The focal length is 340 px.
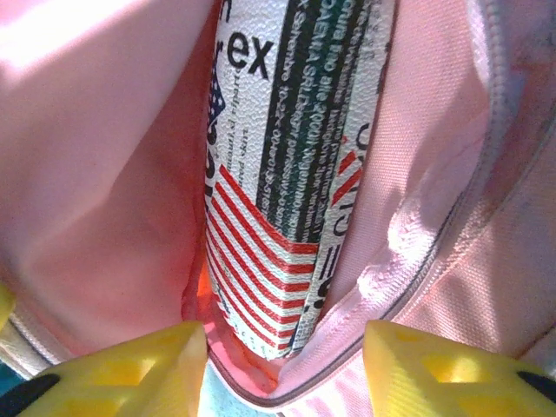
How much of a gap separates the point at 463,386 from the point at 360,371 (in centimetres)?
6.3

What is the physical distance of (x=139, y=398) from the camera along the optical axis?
5.6 centimetres

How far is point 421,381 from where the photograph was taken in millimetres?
60

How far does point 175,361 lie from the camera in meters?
0.07

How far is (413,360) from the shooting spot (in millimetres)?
67

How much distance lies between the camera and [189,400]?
8.0 cm

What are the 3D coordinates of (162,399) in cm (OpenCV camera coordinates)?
(-2.2, 3.5, 6.3)

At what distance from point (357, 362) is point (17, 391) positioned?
94 mm

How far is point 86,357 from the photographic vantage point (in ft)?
0.23

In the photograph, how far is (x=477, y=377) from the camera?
2.55 inches

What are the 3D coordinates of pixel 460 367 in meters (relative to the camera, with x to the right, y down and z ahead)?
(0.037, 0.032, 0.069)

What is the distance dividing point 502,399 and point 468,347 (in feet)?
0.05

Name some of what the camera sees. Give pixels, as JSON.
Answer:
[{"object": "white pouch", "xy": [282, 191]}]

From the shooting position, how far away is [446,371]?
71mm
